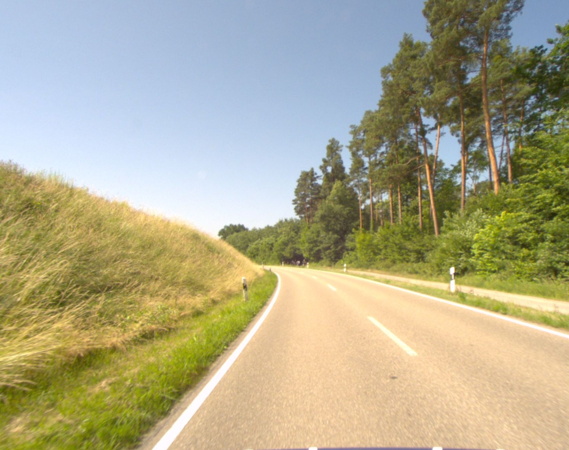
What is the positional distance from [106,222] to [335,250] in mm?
58342

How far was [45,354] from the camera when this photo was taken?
17.0 feet

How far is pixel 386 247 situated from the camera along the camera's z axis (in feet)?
186

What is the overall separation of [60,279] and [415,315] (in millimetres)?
8441

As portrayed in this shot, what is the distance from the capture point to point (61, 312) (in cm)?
783

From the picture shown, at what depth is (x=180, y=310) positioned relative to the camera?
10.8 metres

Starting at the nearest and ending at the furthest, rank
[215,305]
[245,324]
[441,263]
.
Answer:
[245,324]
[215,305]
[441,263]

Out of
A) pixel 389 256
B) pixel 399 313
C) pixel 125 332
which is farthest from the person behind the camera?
pixel 389 256

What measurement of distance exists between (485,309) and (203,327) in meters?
7.57

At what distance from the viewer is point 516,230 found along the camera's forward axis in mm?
20224

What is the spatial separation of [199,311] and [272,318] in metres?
2.63

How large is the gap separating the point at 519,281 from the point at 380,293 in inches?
377

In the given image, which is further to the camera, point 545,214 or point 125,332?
point 545,214

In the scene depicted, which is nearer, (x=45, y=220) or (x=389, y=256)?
(x=45, y=220)

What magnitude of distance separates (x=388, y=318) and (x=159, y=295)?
253 inches

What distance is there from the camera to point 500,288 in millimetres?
19713

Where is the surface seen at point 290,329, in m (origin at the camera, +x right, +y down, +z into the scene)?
(0.18, 2.58, 8.87)

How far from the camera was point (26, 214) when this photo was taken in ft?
36.9

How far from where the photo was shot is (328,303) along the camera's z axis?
1412 centimetres

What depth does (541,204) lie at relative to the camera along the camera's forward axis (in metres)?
19.0

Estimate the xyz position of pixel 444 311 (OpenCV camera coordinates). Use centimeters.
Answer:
(480, 258, 1037)

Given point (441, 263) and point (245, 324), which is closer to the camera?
point (245, 324)

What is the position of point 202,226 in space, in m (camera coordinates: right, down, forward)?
(-6.71, 0.27, 31.86)
